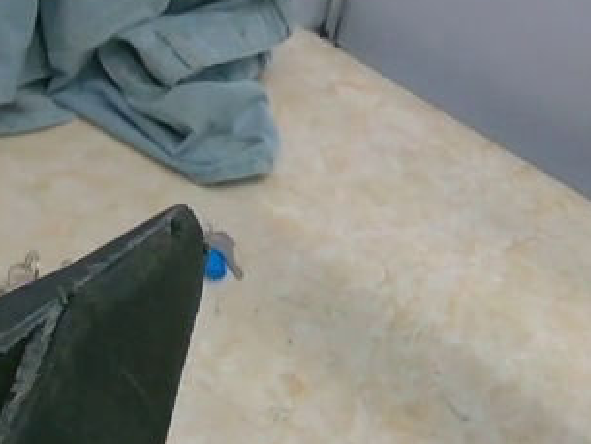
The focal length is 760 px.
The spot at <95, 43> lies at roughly seven hundred six millimetres from the camera.
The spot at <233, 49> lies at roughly seven hundred forty-two millimetres from the camera.
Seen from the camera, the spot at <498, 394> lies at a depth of five hundred fifty-one millimetres.
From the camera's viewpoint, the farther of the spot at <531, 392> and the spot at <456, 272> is the spot at <456, 272>.
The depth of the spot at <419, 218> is seven hundred five millimetres.
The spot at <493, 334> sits five hundred ninety-seven millimetres from the camera.
